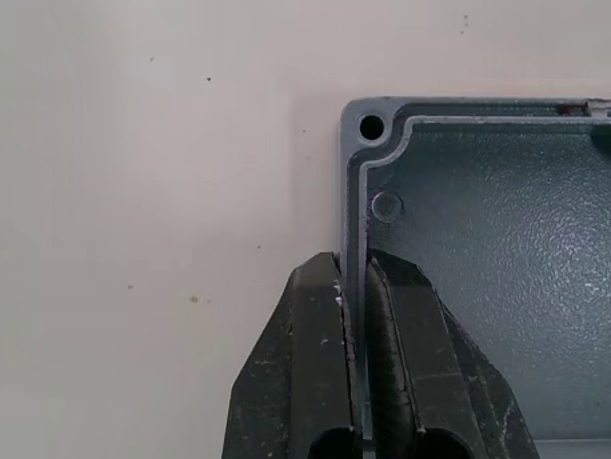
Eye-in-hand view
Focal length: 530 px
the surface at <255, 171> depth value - 4 in
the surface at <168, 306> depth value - 4 in
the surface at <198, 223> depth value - 4 in
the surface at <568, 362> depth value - 4 in
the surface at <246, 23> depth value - 4 in
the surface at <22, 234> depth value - 4 in
